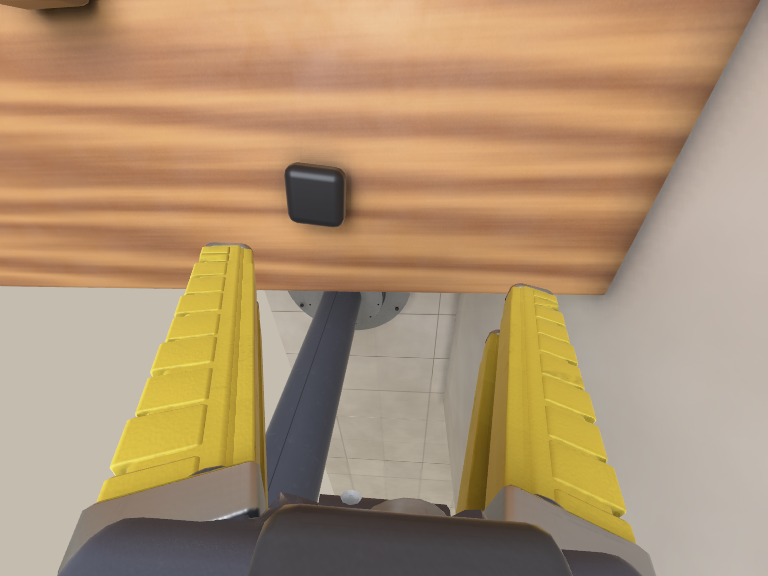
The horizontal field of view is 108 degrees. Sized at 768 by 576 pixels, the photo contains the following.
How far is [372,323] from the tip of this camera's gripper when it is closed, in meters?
1.166

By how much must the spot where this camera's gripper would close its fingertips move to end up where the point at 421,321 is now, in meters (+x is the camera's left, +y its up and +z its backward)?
(-0.180, -0.153, -1.187)

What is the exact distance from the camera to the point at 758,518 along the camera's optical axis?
0.187 meters

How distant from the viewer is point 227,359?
73 millimetres

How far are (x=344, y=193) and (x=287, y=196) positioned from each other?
54 millimetres

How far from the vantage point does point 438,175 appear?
0.881 feet

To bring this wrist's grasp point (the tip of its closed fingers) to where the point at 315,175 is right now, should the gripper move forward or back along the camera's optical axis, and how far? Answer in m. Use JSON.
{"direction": "forward", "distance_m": 0.104}

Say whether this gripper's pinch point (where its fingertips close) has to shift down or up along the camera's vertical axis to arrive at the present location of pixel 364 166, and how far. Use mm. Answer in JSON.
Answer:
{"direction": "up", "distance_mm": 122}

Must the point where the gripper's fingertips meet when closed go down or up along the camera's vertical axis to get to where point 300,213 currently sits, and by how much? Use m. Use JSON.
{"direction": "up", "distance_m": 0.078}

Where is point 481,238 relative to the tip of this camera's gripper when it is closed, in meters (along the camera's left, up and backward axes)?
(-0.107, 0.059, -0.156)

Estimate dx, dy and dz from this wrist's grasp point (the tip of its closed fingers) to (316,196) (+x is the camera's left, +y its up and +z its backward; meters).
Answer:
(0.060, 0.091, -0.113)

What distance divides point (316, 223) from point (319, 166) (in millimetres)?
52

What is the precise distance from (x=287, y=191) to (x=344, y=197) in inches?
2.07

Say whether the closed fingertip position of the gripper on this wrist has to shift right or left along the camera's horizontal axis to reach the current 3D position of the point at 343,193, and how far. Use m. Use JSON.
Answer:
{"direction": "left", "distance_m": 0.036}

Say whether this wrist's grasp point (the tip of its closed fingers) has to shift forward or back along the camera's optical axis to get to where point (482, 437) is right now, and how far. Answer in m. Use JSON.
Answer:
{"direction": "back", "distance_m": 0.048}

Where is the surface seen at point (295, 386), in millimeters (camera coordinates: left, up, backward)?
(218, -242, -692)

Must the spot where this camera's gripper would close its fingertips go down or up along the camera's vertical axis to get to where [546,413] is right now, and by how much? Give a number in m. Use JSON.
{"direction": "down", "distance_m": 0.027}

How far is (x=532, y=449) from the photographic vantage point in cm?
6.5

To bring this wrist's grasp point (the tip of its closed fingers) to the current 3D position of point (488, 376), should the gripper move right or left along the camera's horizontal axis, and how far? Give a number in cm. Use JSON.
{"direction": "right", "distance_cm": 4.8}

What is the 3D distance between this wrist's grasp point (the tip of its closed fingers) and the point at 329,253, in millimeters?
195
